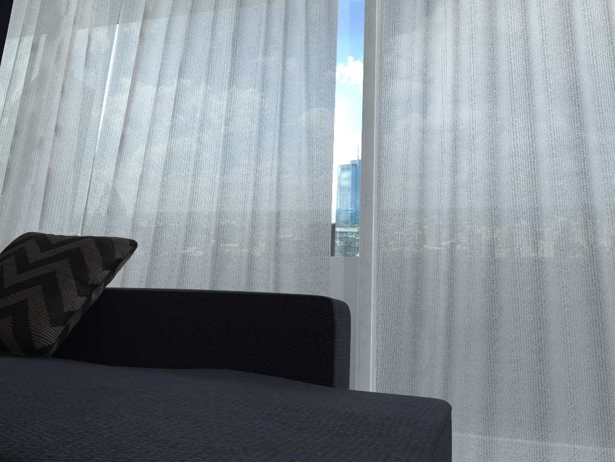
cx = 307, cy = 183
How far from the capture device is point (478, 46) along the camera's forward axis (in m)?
1.97

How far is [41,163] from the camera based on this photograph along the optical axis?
8.08ft

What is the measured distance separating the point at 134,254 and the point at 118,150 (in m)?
0.52

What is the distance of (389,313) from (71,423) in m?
1.37

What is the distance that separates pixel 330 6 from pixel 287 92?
42cm

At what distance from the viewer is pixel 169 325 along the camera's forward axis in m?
1.34

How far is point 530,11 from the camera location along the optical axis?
1.93 meters

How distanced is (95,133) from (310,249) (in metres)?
1.17

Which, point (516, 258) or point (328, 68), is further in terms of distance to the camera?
point (328, 68)

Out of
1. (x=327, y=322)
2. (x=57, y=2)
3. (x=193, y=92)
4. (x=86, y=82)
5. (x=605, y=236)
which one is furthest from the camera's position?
(x=57, y=2)

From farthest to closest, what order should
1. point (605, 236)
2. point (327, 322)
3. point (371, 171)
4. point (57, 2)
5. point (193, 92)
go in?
1. point (57, 2)
2. point (193, 92)
3. point (371, 171)
4. point (605, 236)
5. point (327, 322)

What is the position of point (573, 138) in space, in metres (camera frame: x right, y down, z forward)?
(0.87, -0.15, 1.73)

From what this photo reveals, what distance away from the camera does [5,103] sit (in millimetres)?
2628

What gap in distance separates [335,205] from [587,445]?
3.68ft

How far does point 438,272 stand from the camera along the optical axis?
1.79m

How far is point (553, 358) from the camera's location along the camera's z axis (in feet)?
5.25

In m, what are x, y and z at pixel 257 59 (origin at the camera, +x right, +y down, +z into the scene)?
(-0.22, -0.54, 2.33)

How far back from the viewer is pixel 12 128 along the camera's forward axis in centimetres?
262

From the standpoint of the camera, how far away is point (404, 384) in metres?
1.69

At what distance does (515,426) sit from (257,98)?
4.98ft

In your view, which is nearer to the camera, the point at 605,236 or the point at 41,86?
the point at 605,236

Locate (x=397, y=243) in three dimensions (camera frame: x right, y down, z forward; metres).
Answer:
(0.32, 0.21, 1.86)

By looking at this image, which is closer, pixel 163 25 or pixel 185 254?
pixel 185 254
